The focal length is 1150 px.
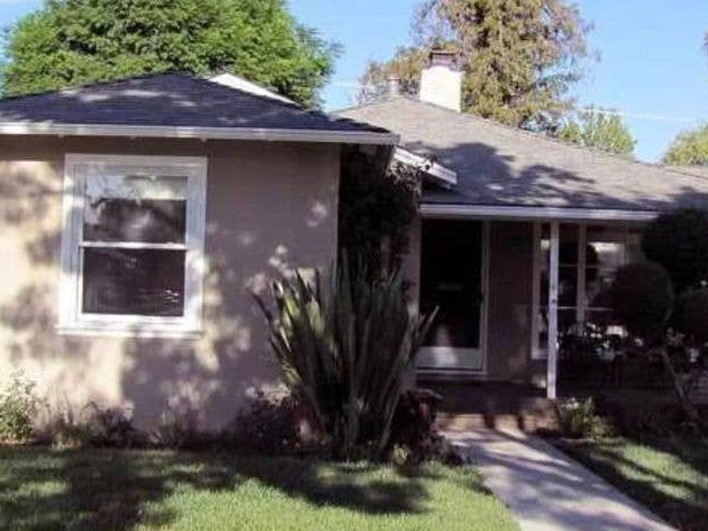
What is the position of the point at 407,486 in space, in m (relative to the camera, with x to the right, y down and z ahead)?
(0.38, 1.56, 8.12)

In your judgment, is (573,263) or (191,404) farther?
(573,263)

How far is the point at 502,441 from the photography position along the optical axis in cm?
1147

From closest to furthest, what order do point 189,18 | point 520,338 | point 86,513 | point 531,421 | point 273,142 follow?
point 86,513, point 273,142, point 531,421, point 520,338, point 189,18

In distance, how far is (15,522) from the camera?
6595mm

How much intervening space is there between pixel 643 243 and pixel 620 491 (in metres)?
4.31

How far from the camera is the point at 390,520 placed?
23.0ft

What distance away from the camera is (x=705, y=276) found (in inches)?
485

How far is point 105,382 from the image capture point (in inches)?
416

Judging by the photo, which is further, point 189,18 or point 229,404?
point 189,18

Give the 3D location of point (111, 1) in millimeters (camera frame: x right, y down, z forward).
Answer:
(-6623, -7201, 31378)

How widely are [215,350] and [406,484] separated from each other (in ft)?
9.61

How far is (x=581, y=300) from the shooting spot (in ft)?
50.6

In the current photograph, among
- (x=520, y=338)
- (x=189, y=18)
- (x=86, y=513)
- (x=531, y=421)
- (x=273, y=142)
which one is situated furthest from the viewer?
(x=189, y=18)

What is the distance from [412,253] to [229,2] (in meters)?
21.6

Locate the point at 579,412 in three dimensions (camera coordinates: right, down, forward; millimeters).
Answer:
(2352, 1534, 11991)

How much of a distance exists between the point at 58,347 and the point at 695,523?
5.87 meters

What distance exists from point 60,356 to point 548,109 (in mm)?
25592

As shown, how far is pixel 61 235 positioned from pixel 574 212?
5510mm

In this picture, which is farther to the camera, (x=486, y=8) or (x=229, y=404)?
(x=486, y=8)

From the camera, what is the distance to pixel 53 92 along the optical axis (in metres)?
11.9

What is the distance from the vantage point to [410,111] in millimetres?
17687

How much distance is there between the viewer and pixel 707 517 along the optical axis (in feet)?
25.6
